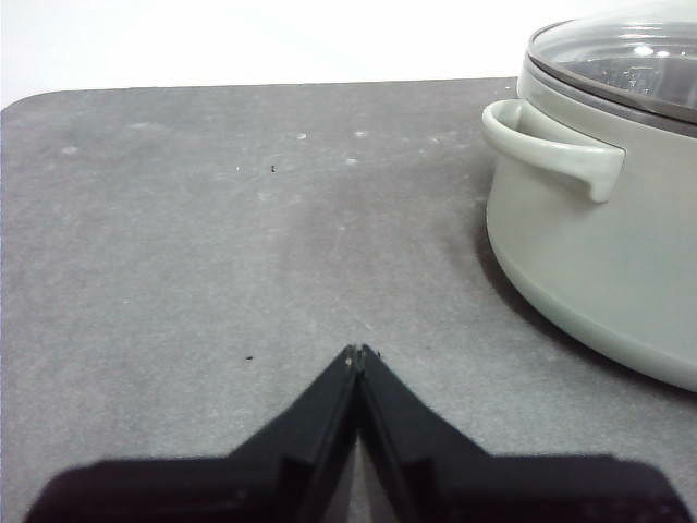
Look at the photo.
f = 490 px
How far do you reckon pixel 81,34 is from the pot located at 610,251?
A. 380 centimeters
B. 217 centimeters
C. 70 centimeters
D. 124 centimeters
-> C
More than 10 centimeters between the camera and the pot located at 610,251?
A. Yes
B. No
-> A
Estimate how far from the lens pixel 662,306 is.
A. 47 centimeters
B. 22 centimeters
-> B
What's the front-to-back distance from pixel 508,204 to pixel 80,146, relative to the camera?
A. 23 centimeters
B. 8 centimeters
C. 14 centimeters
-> A
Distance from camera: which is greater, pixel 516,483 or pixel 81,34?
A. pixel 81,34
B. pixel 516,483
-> A
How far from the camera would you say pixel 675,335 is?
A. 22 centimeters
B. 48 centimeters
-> A
